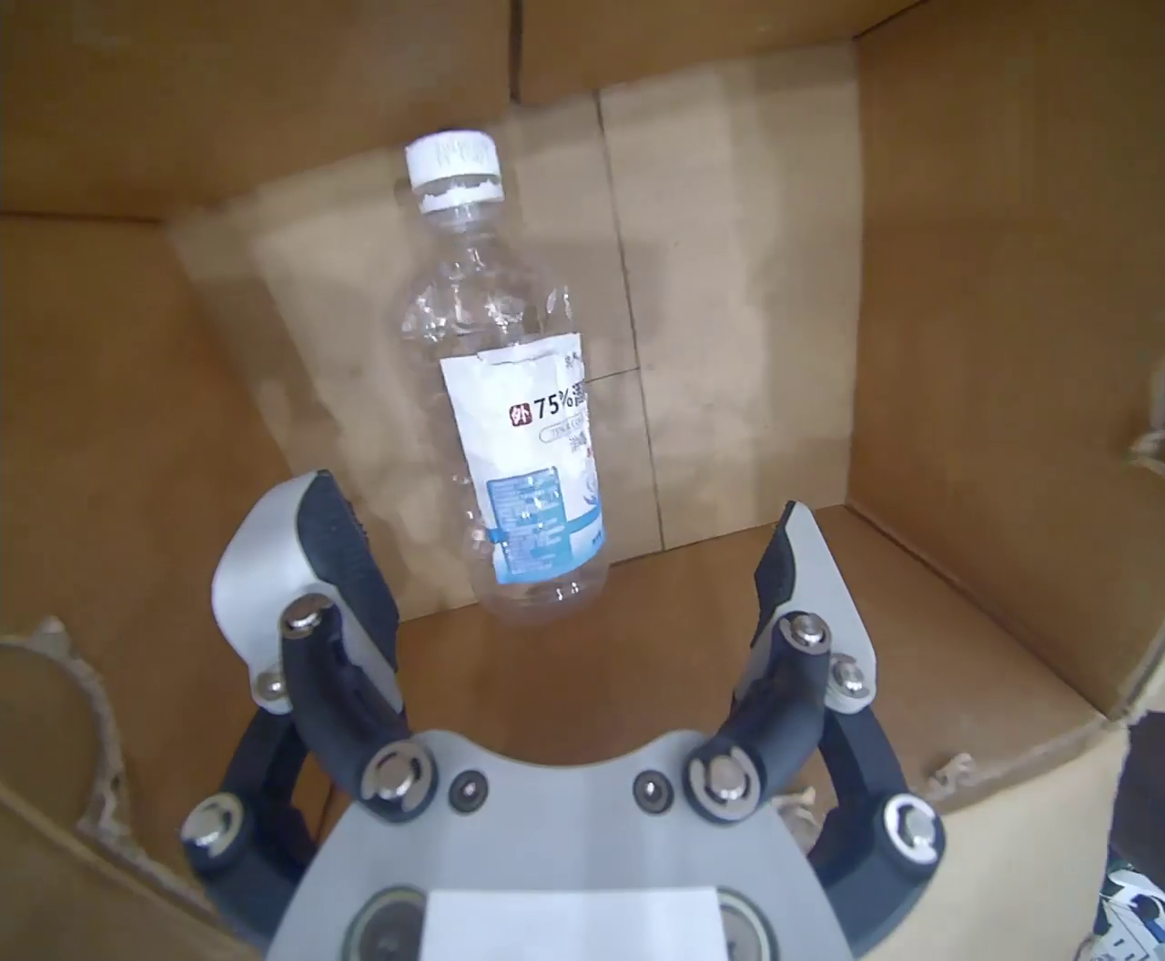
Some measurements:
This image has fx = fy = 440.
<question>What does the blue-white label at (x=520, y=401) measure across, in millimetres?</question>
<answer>47mm</answer>
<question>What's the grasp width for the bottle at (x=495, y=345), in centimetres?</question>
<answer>6.0cm</answer>
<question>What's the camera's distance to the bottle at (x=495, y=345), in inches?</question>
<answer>5.6in</answer>
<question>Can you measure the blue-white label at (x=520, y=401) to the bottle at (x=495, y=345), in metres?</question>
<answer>0.020m</answer>
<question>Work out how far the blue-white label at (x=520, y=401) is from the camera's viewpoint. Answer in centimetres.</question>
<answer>14.8cm</answer>
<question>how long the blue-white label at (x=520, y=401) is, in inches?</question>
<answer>3.5in</answer>
